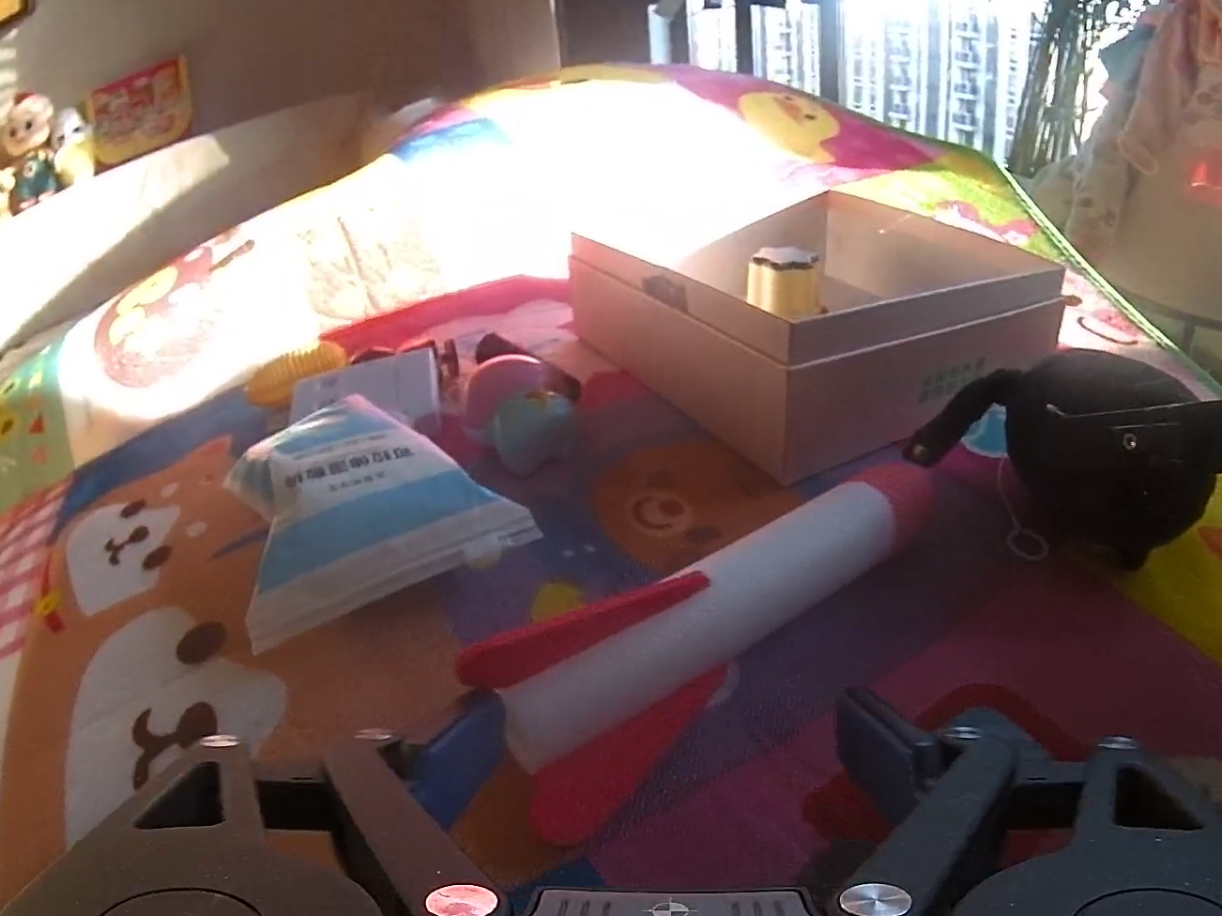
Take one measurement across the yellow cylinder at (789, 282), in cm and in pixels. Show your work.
Real span ≈ 4.2 cm
Endpoints: (746, 284), (820, 281)
Apparent span = √((820 − 746)² + (284 − 281)²) = 74 px
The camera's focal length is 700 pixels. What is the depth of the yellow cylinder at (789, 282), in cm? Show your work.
Distance = focal length × real span ÷ apparent span = 700 × 4.2 ÷ 74 = 39.7 cm
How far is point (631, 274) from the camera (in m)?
0.320
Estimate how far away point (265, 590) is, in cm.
19.8
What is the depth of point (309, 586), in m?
0.200
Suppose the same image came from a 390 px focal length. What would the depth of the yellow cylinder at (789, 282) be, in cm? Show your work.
Distance = focal length × real span ÷ apparent span = 390 × 4.2 ÷ 74 = 22.1 cm
